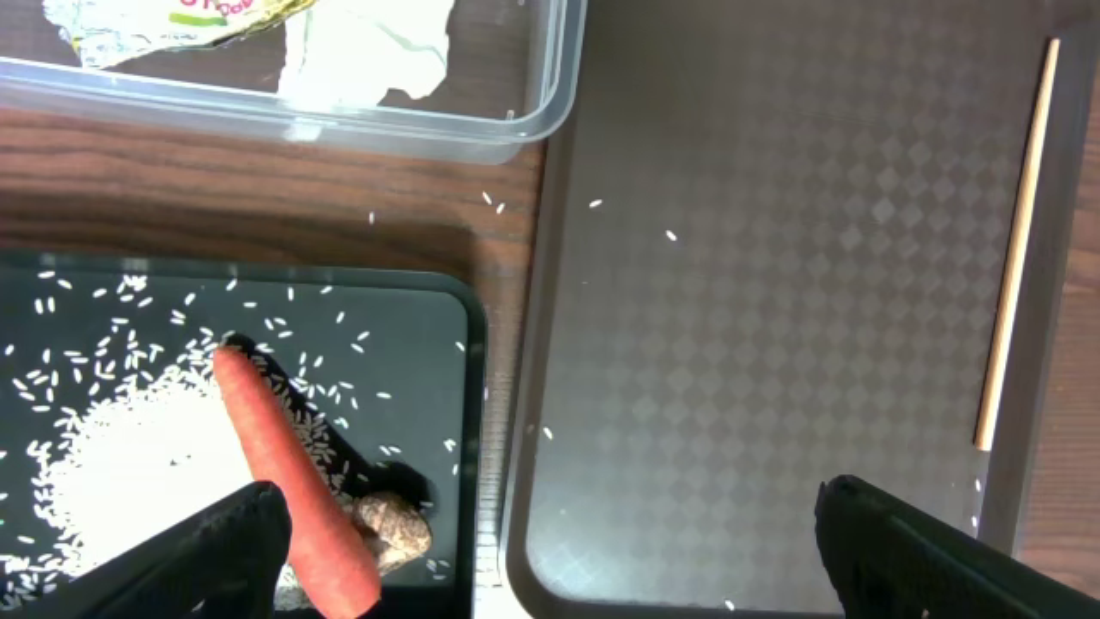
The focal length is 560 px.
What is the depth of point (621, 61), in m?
0.29
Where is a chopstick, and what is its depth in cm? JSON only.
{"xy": [1018, 250], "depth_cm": 32.6}
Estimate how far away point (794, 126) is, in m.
0.31
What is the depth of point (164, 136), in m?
0.27
